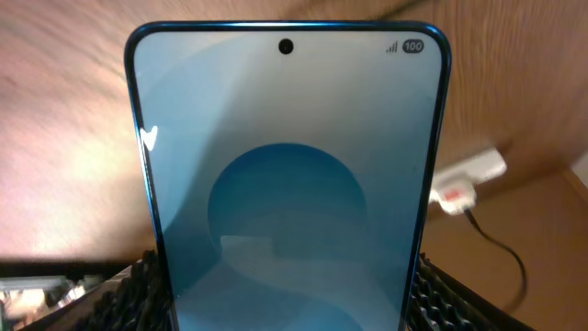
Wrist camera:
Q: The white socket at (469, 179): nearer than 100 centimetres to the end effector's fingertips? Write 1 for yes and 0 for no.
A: 1
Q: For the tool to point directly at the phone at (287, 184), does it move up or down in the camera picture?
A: up
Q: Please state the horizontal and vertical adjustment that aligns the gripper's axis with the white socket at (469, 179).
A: right by 26.1 centimetres, down by 14.1 centimetres
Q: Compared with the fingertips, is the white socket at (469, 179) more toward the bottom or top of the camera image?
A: top
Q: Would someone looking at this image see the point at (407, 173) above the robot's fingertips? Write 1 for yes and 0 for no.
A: 1
